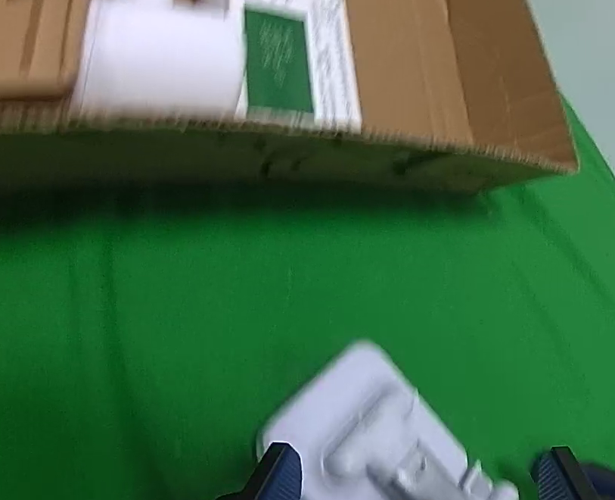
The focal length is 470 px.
> Kindly provide the distance between the spot at <126, 78> and the spot at <453, 433>. (in inches)
7.5 inches
> From the camera, how far is the spot at <201, 82>, in inches?
5.3 inches
> How far is the spot at <585, 123> from me, looking through this camera, in inches?
23.3 inches
> what depth is the spot at <608, 8> at
(in inches)
21.2 inches
> Relative to the camera, is the spot at <306, 219> farther off than the spot at <392, 17>?
No
> Which of the two, the spot at <126, 78> or the spot at <453, 433>, is further from the camera?
The spot at <453, 433>
